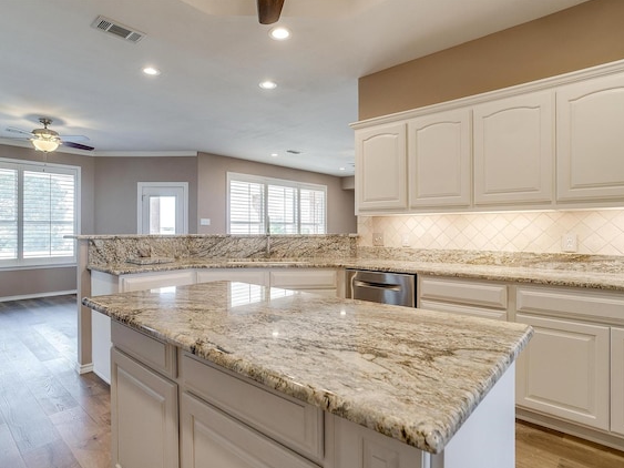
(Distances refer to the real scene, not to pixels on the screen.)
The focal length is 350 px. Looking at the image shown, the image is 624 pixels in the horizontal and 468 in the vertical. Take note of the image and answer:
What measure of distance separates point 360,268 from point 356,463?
2224 millimetres

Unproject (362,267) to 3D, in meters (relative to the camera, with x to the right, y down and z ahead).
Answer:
(0.42, 0.28, 2.88)

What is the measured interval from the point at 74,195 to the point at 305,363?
23.4 ft

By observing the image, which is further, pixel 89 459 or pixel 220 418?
pixel 89 459

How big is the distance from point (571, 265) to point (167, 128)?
16.3ft

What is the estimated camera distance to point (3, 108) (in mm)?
4089

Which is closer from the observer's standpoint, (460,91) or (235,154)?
(460,91)

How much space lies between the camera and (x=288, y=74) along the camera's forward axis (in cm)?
329

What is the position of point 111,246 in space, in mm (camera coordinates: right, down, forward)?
(-1819, 116, 3087)

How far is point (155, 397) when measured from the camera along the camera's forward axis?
123cm

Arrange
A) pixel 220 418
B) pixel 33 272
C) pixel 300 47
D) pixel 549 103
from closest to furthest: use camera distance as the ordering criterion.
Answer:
pixel 220 418
pixel 549 103
pixel 300 47
pixel 33 272

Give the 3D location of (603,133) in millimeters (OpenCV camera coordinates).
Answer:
(1768, -609, 2165)

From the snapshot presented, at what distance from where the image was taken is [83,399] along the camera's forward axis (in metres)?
2.50

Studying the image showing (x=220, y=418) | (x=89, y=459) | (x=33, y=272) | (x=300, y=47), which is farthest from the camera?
(x=33, y=272)

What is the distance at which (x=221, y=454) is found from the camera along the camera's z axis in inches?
39.0

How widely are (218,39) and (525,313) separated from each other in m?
2.88

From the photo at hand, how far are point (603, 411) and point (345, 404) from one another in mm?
2122

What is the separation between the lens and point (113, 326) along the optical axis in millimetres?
1482

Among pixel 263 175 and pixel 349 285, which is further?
pixel 263 175

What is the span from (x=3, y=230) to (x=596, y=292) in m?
7.59

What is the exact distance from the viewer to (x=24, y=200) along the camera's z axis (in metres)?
5.77

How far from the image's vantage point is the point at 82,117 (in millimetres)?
4464

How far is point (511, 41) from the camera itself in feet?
8.56
